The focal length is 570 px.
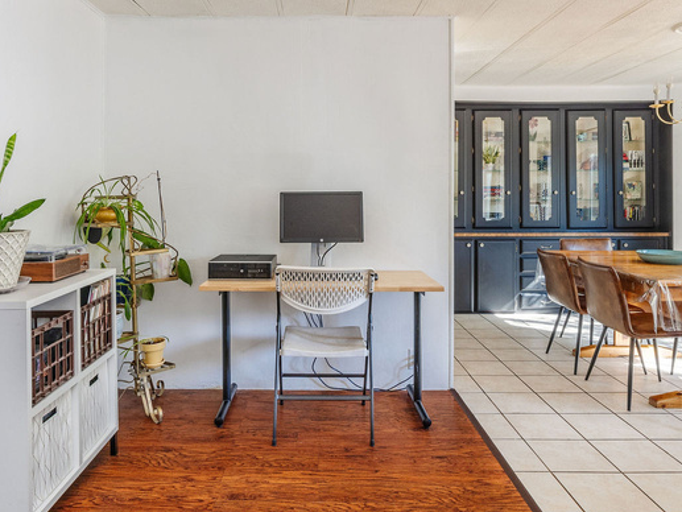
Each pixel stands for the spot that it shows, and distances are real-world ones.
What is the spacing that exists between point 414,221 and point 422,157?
1.35 feet

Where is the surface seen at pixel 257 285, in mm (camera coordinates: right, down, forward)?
(-461, 154, 3124)

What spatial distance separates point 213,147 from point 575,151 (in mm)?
4234

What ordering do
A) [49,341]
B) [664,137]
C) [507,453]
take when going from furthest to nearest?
[664,137] > [507,453] > [49,341]

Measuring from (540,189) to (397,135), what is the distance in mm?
3134

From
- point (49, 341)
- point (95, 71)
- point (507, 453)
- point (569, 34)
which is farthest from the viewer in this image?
point (569, 34)

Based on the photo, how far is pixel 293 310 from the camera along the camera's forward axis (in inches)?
146

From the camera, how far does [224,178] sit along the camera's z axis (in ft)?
11.8

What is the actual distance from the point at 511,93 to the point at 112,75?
427 cm

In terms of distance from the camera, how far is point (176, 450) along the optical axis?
9.35ft

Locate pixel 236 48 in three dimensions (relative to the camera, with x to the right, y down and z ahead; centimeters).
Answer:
(-67, -133, 351)

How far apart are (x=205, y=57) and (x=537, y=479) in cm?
298

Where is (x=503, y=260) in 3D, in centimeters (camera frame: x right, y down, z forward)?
(175, 3, 621)

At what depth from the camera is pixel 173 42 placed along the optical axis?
137 inches

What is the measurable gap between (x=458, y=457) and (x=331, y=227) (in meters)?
1.48

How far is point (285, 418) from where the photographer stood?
3.28 m

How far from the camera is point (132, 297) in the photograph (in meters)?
3.20

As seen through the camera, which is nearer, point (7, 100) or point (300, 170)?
point (7, 100)

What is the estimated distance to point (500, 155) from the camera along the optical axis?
616cm

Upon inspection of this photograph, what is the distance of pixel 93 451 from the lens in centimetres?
253

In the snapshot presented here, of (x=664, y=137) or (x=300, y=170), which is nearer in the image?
(x=300, y=170)

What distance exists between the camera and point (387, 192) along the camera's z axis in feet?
12.0

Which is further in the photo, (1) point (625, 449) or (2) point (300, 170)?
(2) point (300, 170)
